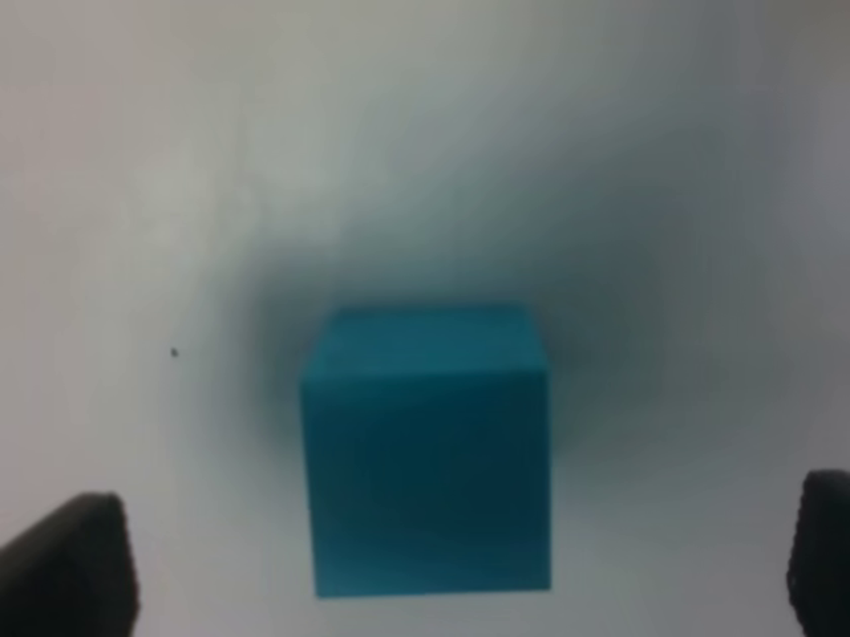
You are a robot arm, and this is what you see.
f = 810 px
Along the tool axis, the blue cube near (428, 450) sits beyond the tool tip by 0.9 centimetres.
